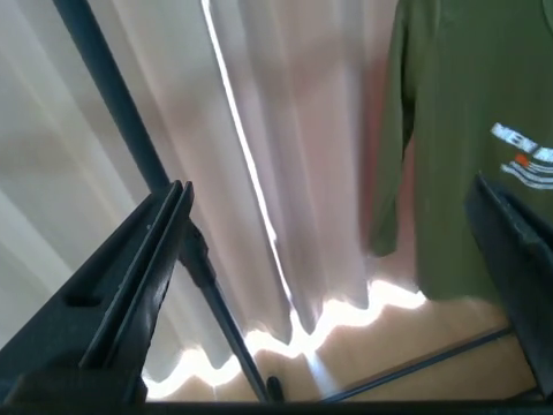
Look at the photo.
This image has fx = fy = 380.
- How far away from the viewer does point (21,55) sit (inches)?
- 18.3 inches
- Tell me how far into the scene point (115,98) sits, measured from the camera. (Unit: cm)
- 25.8 centimetres
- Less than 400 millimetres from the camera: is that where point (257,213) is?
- No
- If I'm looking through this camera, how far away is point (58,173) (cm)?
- 57.7 centimetres
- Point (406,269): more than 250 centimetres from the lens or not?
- No
